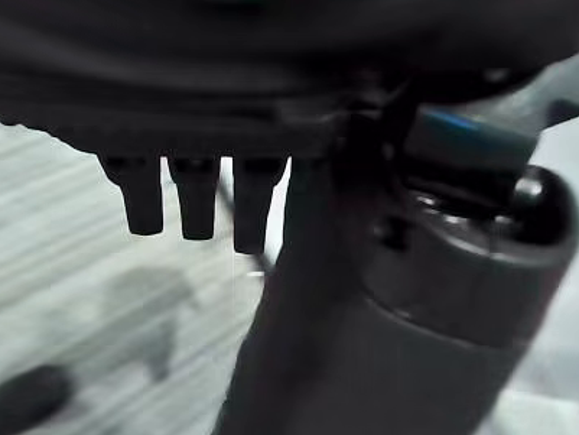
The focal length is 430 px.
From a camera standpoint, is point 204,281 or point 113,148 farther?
point 204,281

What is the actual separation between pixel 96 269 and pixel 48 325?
10.5 centimetres

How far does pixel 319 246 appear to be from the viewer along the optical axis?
73 mm

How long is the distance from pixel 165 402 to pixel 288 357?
24.95 inches

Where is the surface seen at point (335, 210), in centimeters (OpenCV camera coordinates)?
(0.7, -0.1, 7.0)

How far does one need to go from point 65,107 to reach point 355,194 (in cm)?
4.4

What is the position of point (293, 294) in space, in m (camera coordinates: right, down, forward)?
(0.001, 0.014, 0.078)

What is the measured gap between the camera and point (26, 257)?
1.967 ft

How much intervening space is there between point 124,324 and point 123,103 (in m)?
0.644

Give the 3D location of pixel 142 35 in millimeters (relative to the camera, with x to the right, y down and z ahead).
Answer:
(-17, -21, 49)

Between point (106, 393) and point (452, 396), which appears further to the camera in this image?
point (106, 393)

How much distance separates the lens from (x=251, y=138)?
68 mm

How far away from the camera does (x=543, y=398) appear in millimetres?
481

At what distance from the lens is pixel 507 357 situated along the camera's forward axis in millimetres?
71

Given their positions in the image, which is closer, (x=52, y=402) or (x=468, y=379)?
(x=468, y=379)

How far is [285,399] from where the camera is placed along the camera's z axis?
82 millimetres

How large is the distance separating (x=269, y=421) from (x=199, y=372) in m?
0.628

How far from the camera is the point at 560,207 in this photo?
0.067 m

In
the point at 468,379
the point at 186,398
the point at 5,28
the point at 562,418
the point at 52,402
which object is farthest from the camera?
the point at 186,398

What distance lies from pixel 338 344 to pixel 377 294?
0.012m

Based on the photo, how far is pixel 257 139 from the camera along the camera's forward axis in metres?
0.069

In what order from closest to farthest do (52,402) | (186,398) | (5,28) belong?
1. (5,28)
2. (52,402)
3. (186,398)

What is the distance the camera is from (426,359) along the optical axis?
6.9cm
